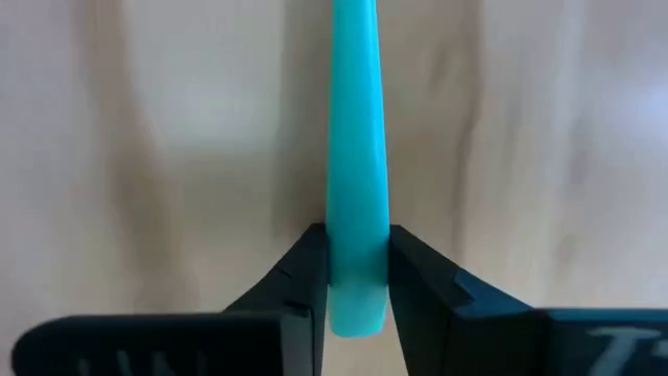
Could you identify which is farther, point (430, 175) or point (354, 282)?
point (430, 175)

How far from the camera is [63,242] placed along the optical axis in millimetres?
111

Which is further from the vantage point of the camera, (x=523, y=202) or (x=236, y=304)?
(x=523, y=202)

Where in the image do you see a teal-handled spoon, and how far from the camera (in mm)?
(355, 157), 89 mm

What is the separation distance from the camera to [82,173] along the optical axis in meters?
0.106

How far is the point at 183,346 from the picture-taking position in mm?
34

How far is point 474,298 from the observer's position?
6.4 centimetres

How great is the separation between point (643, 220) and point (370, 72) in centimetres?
11.9

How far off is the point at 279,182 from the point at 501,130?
0.249ft

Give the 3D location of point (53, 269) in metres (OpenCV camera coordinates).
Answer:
(-0.093, 0.027, 0.112)

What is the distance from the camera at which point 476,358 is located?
5.6 centimetres

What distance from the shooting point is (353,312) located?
94 millimetres

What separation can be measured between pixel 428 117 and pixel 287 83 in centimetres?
4.6

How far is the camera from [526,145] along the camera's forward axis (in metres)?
0.115

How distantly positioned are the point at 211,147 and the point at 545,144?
0.111 m

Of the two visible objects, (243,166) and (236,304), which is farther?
(243,166)

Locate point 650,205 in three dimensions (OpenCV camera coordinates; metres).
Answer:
(0.117, 0.006, 0.124)

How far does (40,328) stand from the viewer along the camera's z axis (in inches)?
1.32
